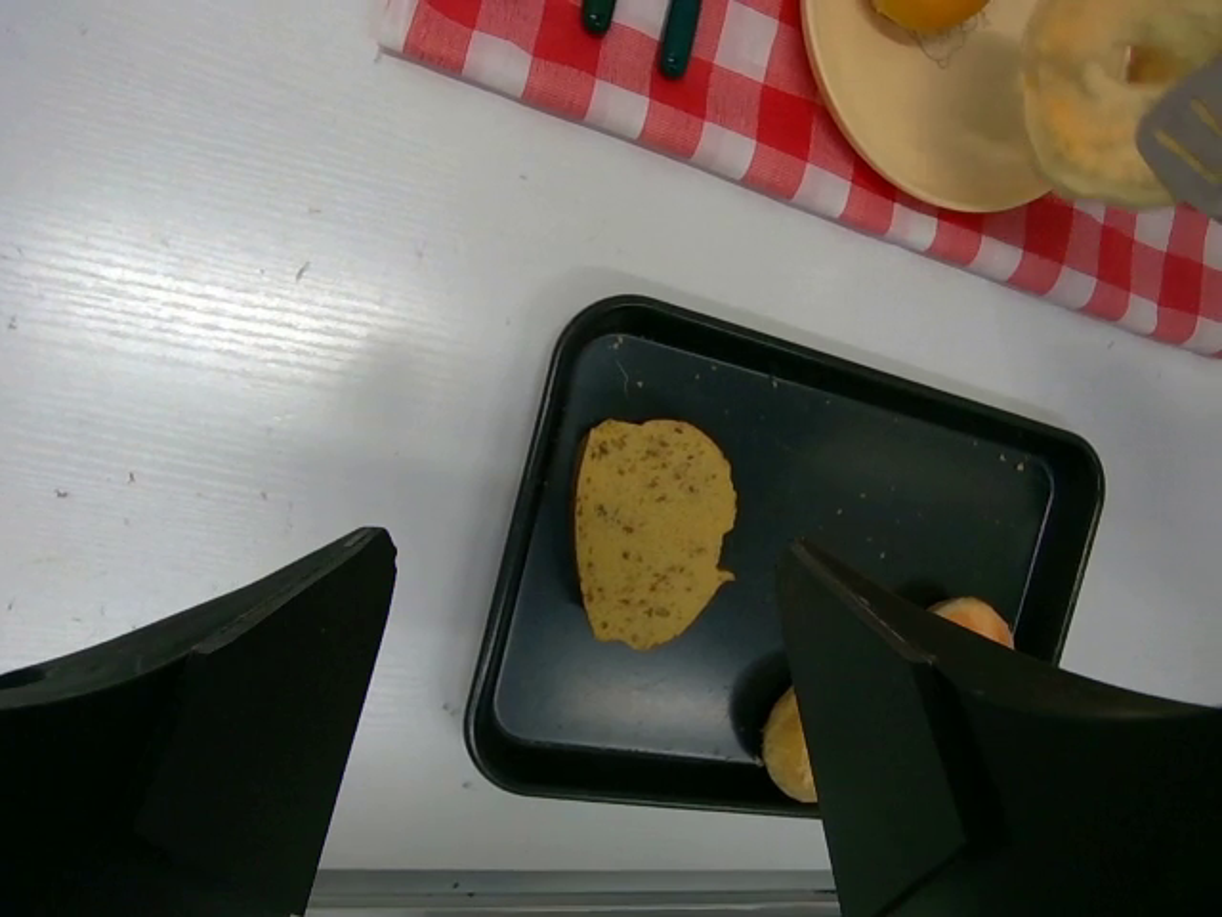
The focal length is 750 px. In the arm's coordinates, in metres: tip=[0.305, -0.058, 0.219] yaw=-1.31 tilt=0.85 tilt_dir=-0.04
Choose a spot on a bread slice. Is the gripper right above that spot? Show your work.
Bread slice: at (655, 488)
Spot straight below the gripper: (457, 464)
Offset right in the picture ≈ 0.088 m
Offset up in the picture ≈ -0.011 m
Picture right, in the arm's axes = (cos(yaw), sin(yaw)) = (cos(-1.31), sin(-1.31)) = (0.258, -0.966)
Picture up, in the arm's axes = (-sin(yaw), cos(yaw)) = (0.966, 0.258)
Move = offset right × picture right + offset up × picture up = 0.088 × (0.258, -0.966) + (-0.011) × (0.966, 0.258) = (0.012, -0.088) m
Goal = tip + move = (0.305, -0.058) + (0.012, -0.088) = (0.317, -0.146) m
Distance to move = √(0.012² + (-0.088)²) = 0.089 m
Lined up (within 0.02 m)? 0.089 ≥ 0.02, so no
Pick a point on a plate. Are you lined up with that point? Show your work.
Plate: at (927, 109)
Spot straight below the gripper: (457, 464)
Offset right in the picture ≈ 0.239 m
Offset up in the picture ≈ 0.181 m
Picture right, in the arm's axes = (cos(yaw), sin(yaw)) = (cos(-1.31), sin(-1.31)) = (0.258, -0.966)
Picture up, in the arm's axes = (-sin(yaw), cos(yaw)) = (0.966, 0.258)
Move = offset right × picture right + offset up × picture up = 0.239 × (0.258, -0.966) + 0.181 × (0.966, 0.258) = (0.237, -0.184) m
Goal = tip + move = (0.305, -0.058) + (0.237, -0.184) = (0.542, -0.242) m
Distance to move = √(0.237² + (-0.184)²) = 0.300 m
Lined up (within 0.02 m)? 0.300 ≥ 0.02, so no
